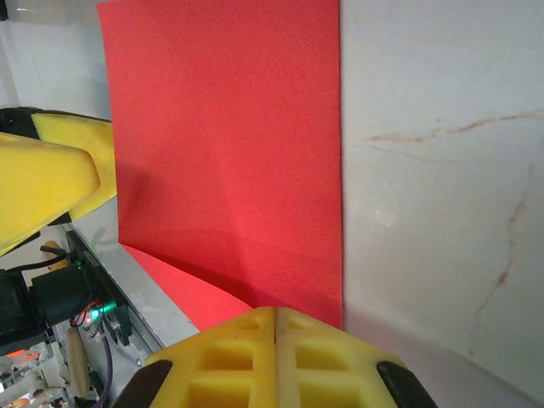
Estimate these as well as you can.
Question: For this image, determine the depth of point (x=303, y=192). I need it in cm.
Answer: 11.1 cm

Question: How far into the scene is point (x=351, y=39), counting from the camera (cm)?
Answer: 8.5 cm

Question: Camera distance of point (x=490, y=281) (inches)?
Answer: 3.0 in

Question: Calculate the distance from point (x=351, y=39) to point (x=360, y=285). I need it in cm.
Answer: 7.1 cm

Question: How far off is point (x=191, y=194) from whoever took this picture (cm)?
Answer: 15.3 cm

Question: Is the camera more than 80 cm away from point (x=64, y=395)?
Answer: yes

